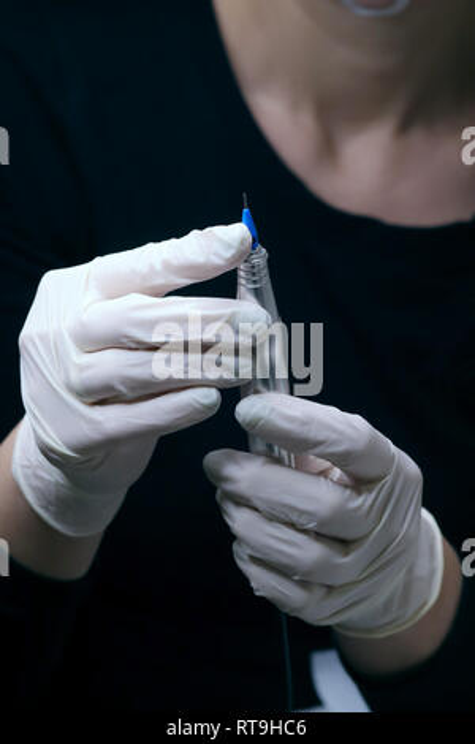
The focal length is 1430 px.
Q: distance between the white latex glove seen at (114, 372) and the blue needle tip seen at (249, 222)? Measure in mm. No need to be exact. Reply in plain English.
Answer:
The vector from the white latex glove seen at (114, 372) to the blue needle tip seen at (249, 222) has a length of 103 mm.
What depth does the camera see the spot at pixel (363, 508) at? Measure in mm. No need to be exact. Reply in plain English.
Answer:
The camera sees the spot at pixel (363, 508) at a depth of 773 mm.
How much distance separates the camera from the blue needle tip seen at (249, 222)? Measure in mm. No need to be exact. Reply in plain English.
Answer:
The z-distance from the camera to the blue needle tip seen at (249, 222) is 709 mm.
Who is nearer to the camera, the spot at pixel (211, 607) or the spot at pixel (57, 399)? Reply in plain English.
Answer:
Of the spot at pixel (211, 607) and the spot at pixel (57, 399), the shallower in depth is the spot at pixel (57, 399).
Find the distance between the spot at pixel (57, 399) and the spot at pixel (363, 508). Measure in mm. No need to be exact. Reply in plain English.
Answer:
distance from the spot at pixel (57, 399) to the spot at pixel (363, 508) is roughly 175 mm
I'm trying to tell which is farther from the camera, the spot at pixel (376, 271) or the white latex glove seen at (114, 372). Reply in plain English.
Answer:
For the spot at pixel (376, 271) versus the white latex glove seen at (114, 372), the deeper object is the spot at pixel (376, 271).
Can you measure the spot at pixel (211, 607) to the spot at pixel (376, 271)? Measure in mm. No need to be exact. Reply in plain English.
Answer:
The actual distance between the spot at pixel (211, 607) and the spot at pixel (376, 271) is close to 246 mm.
